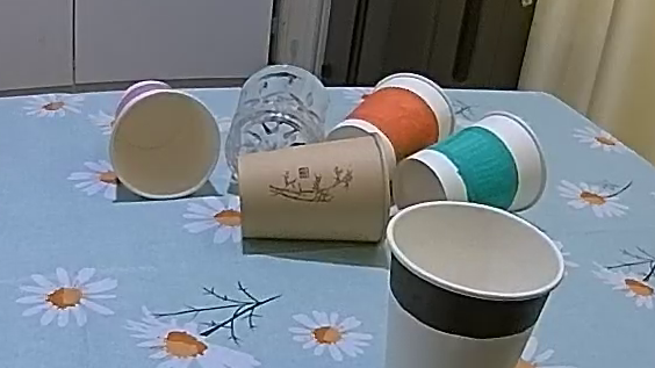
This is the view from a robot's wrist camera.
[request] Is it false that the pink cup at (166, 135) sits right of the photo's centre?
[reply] yes
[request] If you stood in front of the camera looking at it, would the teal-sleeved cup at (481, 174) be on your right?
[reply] no
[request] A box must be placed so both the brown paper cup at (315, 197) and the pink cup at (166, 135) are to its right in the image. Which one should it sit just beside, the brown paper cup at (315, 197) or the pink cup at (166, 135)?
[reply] the pink cup
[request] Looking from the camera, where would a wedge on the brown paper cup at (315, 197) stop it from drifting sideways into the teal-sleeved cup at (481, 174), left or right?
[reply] right
